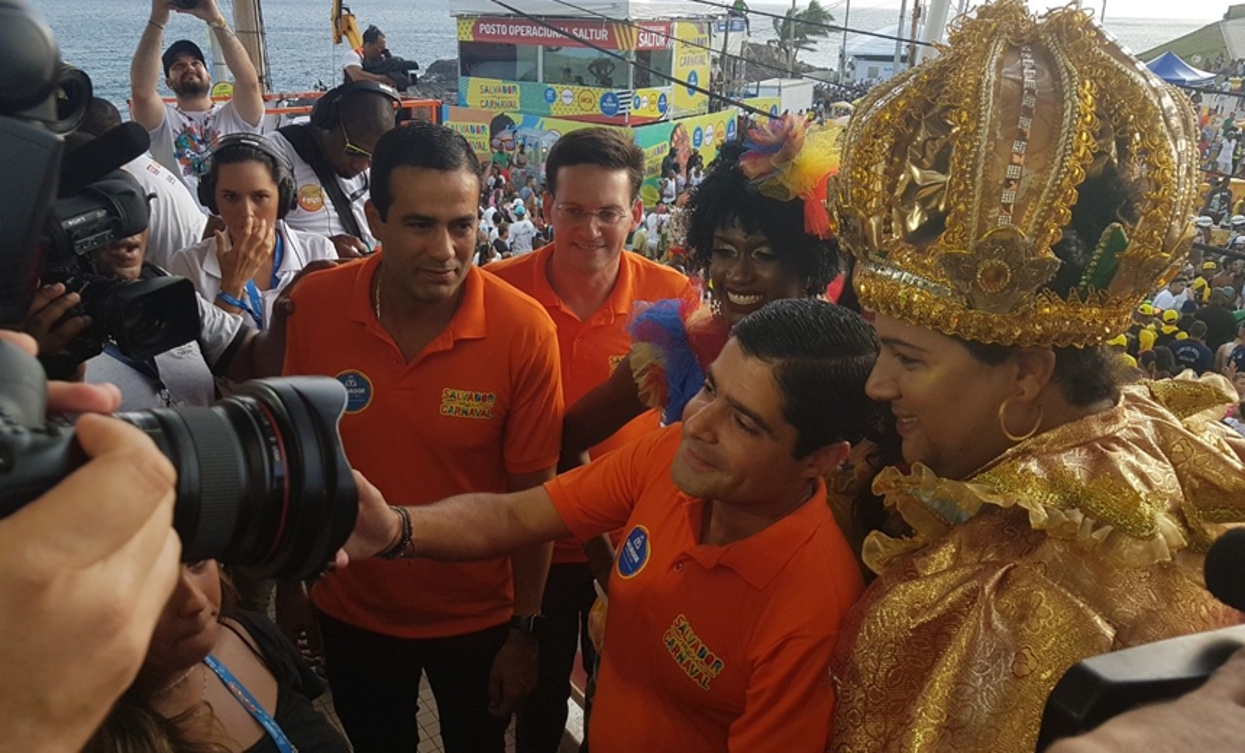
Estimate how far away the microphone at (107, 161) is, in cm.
145.8
